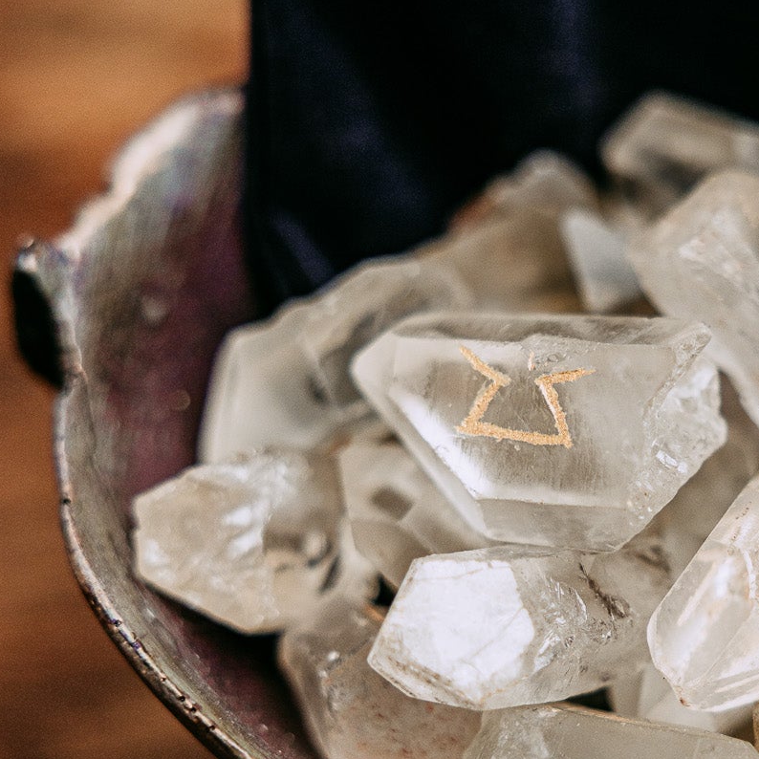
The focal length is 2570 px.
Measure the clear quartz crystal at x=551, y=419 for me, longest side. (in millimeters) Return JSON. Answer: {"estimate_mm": 35}
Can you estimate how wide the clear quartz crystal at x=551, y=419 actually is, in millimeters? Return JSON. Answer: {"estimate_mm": 22}
